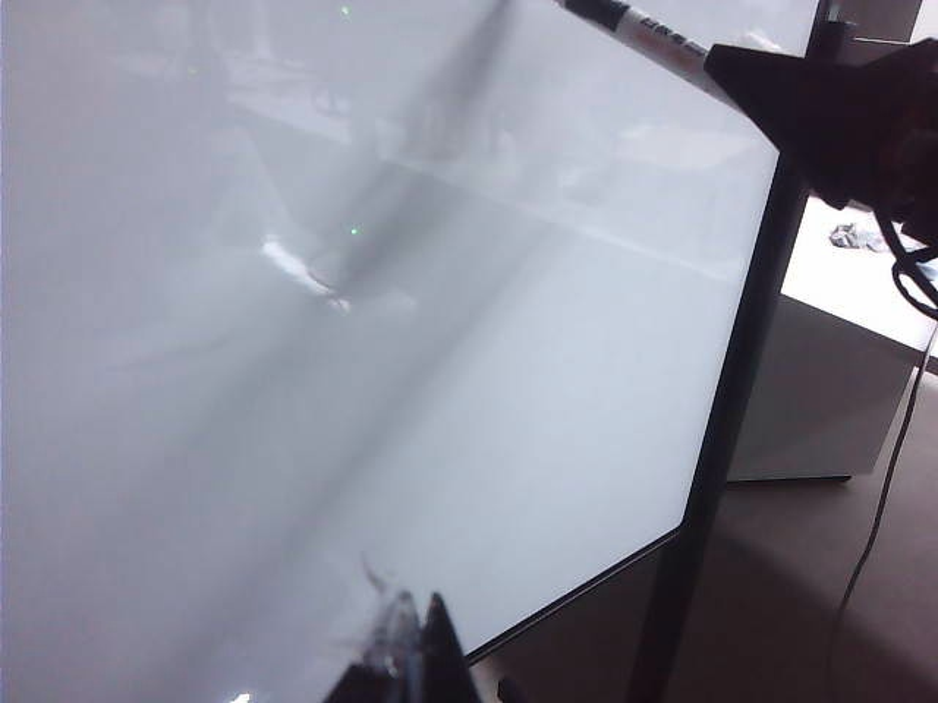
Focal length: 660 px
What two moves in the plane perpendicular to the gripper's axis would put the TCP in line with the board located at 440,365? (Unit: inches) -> left by 0.7 inches; down by 4.7 inches
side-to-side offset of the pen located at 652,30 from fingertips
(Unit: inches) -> right by 3.2 inches
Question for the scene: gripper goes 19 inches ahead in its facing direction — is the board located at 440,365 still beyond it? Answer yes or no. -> no
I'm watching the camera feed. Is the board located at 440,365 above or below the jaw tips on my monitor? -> above
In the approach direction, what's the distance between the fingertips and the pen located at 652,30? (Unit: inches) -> 10.3 inches
